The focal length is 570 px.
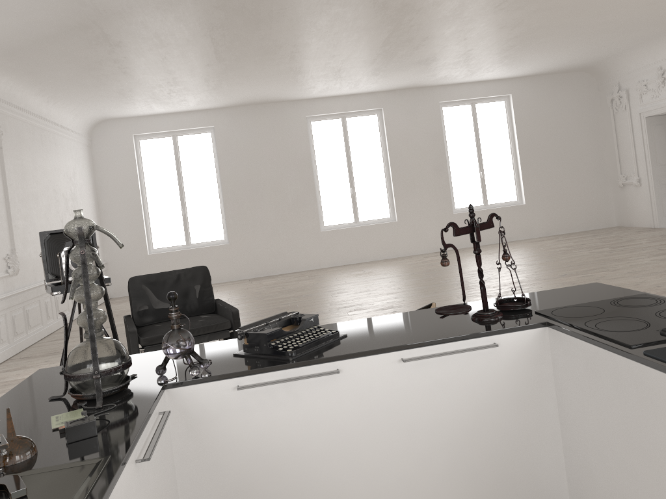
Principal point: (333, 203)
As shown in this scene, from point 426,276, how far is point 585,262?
2.50 metres

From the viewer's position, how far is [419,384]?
2163 mm

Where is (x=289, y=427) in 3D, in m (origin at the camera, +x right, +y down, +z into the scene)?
(-0.16, 0.82, 2.10)

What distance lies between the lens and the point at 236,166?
12.7 metres

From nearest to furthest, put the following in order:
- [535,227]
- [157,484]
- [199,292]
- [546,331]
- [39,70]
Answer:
1. [157,484]
2. [546,331]
3. [199,292]
4. [39,70]
5. [535,227]

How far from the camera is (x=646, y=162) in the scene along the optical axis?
12.5 metres

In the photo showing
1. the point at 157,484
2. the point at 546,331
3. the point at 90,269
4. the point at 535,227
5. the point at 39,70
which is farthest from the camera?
the point at 535,227

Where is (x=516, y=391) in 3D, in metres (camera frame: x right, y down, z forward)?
(0.70, 0.72, 2.21)

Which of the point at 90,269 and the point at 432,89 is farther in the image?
the point at 432,89

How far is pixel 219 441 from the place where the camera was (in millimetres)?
2064

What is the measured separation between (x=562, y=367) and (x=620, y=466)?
38 centimetres

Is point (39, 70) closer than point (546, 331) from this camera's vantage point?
No

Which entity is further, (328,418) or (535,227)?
(535,227)

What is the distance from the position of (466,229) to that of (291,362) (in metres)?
0.90

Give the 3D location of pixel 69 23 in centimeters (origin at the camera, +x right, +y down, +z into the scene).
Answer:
(-295, -203, 645)

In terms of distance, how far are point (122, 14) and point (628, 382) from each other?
625cm

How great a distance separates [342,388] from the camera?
2124 millimetres

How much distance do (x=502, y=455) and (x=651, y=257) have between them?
7.76m

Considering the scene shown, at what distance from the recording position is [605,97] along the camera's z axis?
45.0 ft

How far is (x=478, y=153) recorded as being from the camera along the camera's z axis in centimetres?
1362

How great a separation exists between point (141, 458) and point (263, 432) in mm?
579

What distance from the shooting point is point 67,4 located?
19.5 feet

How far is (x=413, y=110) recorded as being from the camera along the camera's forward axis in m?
13.3
